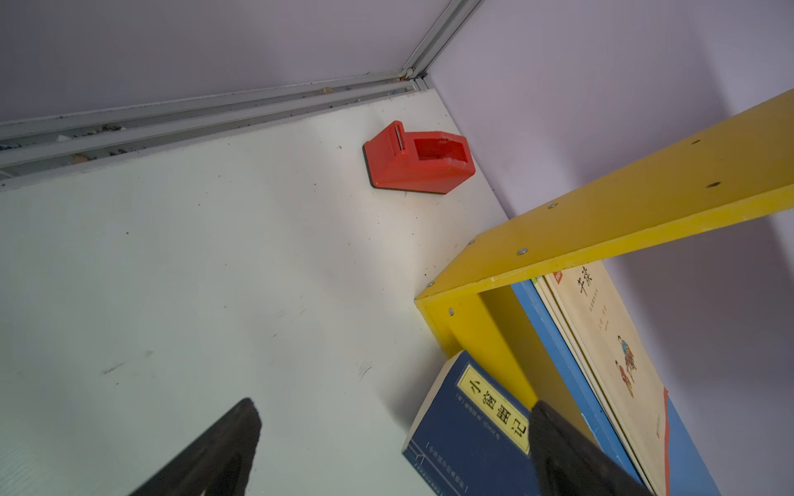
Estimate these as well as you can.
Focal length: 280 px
how far till the fingertips are even with the navy book at pixel x=467, y=443
Use centimeters. Return JSON.
Answer: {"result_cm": 9.1}
The navy book at pixel x=467, y=443: lateral and vertical shift needed to align the TCP, in centimeters? Return JSON. Count right and up as positive.
Answer: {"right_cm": 6.7, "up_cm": -17.1}
Forward distance along the gripper's pointing direction, fingertips to the red tape dispenser at pixel x=426, y=162, in centimeters? Return JSON.
Answer: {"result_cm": 30.4}
